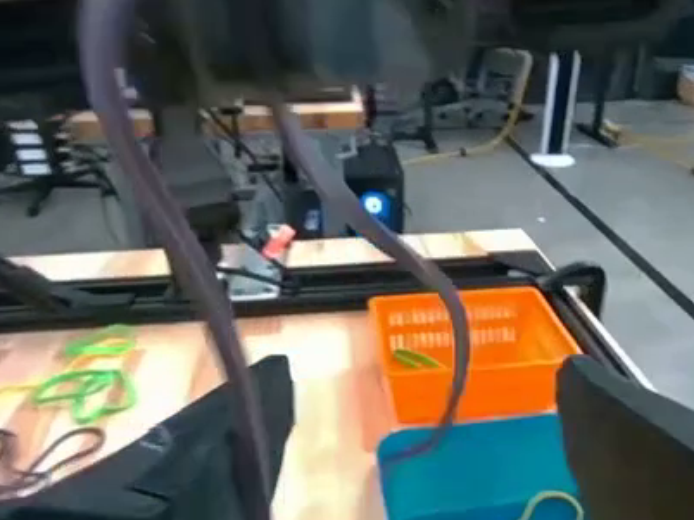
Operator: If the blue basket seen at (x=461, y=489) were pushed sideways toward the image's nearest edge, would it go right or left?
Robot: right
Operator: Suppose the photo fades out column by column, beginning on the right. Is the blue basket seen at (x=461, y=489) gone before the middle of the picture?
Robot: yes
